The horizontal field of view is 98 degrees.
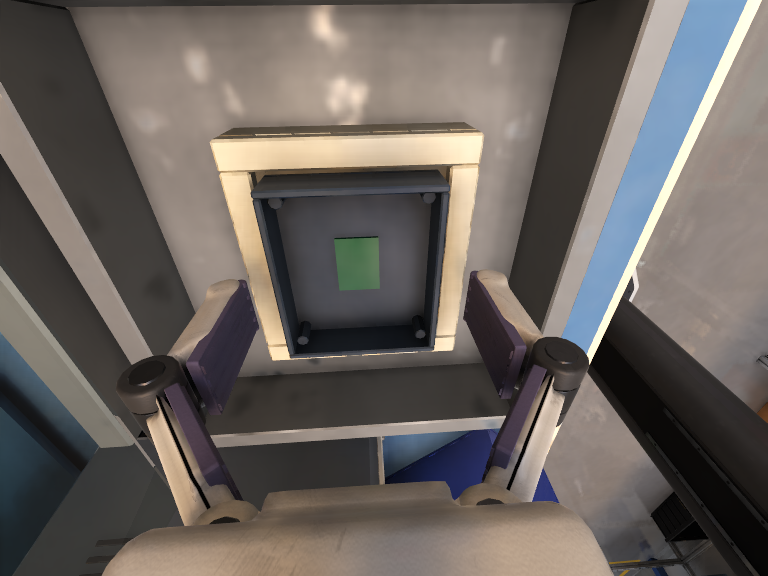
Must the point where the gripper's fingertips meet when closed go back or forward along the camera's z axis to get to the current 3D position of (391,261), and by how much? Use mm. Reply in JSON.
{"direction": "forward", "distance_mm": 26}

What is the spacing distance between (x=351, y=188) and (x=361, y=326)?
8.4cm

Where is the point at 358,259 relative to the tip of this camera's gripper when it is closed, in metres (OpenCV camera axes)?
(-0.003, -0.020, 0.022)

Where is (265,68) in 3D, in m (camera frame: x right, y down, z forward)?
(-0.048, -0.088, 0.135)

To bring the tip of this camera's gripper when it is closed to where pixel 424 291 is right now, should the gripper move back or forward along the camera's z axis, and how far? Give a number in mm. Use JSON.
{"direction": "forward", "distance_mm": 37}

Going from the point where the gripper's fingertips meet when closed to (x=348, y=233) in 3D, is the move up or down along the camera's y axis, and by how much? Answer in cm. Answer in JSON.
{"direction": "up", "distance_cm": 3.1}

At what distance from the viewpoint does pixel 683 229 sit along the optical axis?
120.7 centimetres

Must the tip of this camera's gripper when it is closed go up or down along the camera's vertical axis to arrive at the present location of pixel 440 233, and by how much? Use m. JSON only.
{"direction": "up", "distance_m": 0.028}

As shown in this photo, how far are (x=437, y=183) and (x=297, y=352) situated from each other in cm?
10.4

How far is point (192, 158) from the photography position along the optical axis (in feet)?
0.498

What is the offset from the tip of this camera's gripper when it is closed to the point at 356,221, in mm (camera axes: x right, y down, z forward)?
(-3, -36, 13)

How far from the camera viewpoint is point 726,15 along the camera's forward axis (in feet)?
0.525

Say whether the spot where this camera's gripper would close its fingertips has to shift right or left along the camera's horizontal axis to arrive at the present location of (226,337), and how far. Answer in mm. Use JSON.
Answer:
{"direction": "left", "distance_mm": 43}

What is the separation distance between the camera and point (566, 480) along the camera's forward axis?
7.289 feet

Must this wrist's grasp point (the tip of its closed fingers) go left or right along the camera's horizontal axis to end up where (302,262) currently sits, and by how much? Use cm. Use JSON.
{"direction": "left", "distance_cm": 2.9}

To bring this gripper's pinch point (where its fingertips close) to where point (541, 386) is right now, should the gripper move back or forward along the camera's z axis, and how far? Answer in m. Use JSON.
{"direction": "back", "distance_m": 0.049}

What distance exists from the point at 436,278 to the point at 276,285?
0.226 feet

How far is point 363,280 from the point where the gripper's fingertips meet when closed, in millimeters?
31

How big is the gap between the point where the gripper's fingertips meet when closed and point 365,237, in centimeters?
3.4

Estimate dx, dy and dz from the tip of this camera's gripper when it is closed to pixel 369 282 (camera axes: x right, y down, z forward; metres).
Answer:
(0.002, -0.009, 0.030)
